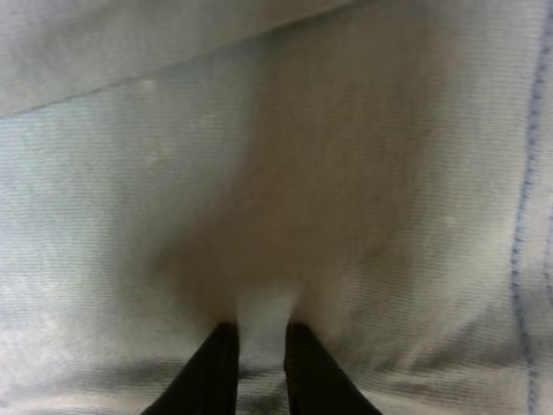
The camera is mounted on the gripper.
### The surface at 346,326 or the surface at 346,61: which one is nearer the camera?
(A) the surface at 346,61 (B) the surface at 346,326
A

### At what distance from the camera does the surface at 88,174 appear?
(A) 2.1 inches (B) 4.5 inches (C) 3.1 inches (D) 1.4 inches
C

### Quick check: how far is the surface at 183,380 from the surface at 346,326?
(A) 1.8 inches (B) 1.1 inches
A

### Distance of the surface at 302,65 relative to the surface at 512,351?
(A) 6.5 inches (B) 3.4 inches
B

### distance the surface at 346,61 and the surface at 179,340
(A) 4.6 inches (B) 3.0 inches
B

